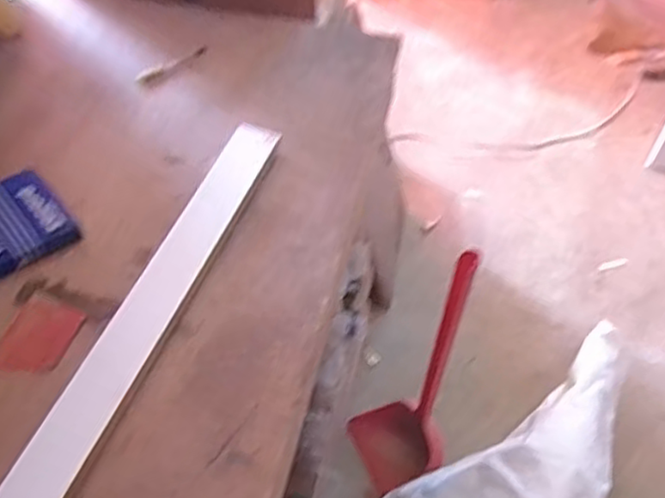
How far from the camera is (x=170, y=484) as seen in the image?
2.232 feet

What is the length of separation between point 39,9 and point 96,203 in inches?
20.79

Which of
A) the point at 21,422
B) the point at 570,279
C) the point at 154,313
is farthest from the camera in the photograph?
the point at 570,279

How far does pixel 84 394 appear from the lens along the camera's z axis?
733 millimetres

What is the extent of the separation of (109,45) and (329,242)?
23.73 inches

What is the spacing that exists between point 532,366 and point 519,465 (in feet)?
2.134

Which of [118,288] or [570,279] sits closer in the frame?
[118,288]

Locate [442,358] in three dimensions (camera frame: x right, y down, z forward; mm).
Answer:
(222, 226, 1302)

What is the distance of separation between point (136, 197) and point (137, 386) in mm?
325

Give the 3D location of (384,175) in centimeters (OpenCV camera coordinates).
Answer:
(14.1, -18.0, 182.2)

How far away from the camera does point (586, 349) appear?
1.425 metres

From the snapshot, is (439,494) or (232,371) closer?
(232,371)

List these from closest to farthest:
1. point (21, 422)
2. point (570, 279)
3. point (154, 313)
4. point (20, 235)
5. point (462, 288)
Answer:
point (21, 422), point (154, 313), point (20, 235), point (462, 288), point (570, 279)

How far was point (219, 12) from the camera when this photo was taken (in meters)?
1.358

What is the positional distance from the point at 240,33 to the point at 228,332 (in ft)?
2.241

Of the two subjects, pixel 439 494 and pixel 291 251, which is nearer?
pixel 291 251

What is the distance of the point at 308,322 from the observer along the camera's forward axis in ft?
2.686

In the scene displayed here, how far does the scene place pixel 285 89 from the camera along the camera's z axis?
1168mm

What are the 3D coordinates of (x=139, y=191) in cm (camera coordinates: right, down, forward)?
(-27.5, -7.4, 98.7)

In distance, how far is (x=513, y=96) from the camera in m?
2.650

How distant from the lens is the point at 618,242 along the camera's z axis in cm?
211.8

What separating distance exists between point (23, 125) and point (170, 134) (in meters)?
0.220

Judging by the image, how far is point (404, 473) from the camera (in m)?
1.496
